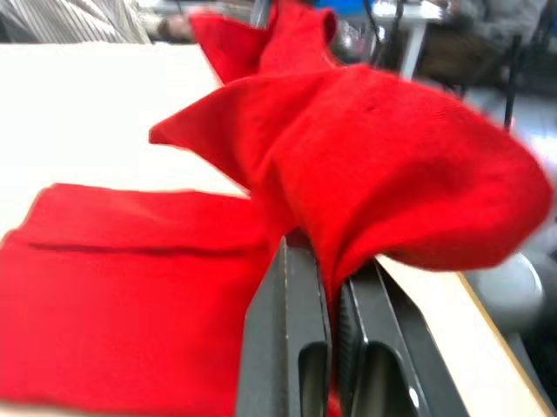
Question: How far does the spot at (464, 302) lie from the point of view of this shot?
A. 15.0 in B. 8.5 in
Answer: B.

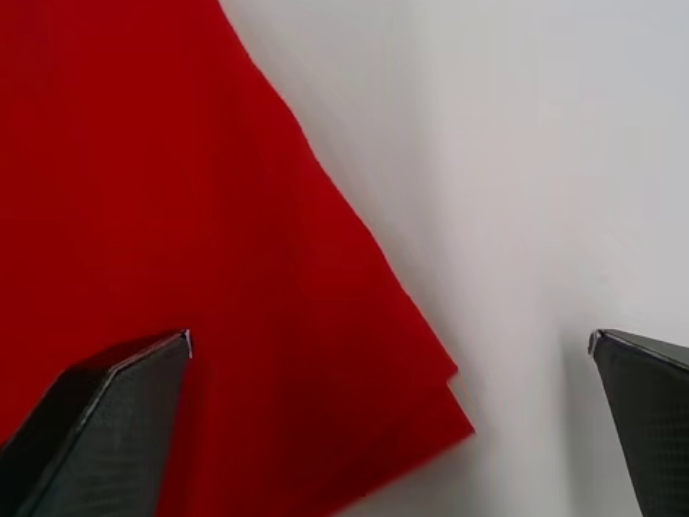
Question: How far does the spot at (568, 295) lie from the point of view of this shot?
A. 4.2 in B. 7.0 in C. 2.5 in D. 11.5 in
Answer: A.

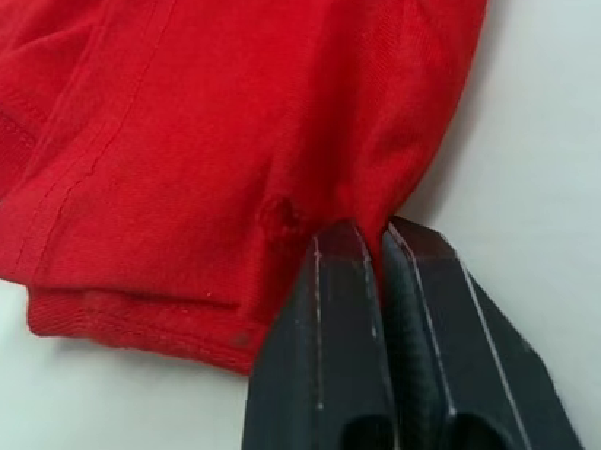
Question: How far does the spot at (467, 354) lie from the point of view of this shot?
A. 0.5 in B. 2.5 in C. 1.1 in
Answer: B.

